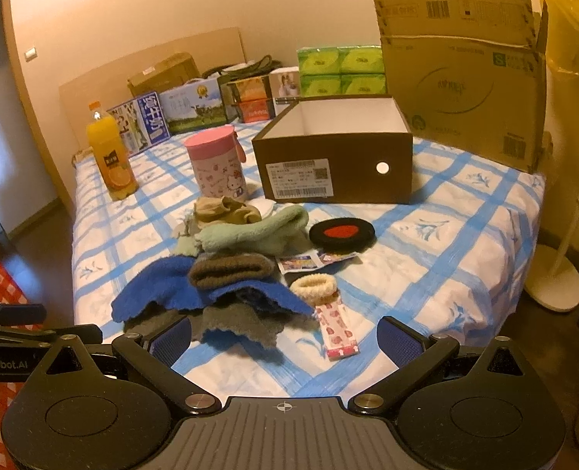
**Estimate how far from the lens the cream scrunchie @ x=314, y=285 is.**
316 mm or so.

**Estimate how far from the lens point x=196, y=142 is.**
441 mm or so.

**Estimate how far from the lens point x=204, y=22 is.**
1597 mm or so.

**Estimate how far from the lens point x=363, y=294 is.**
307 mm or so.

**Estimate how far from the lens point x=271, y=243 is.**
349 mm or so.

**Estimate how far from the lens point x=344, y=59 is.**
690 mm or so.

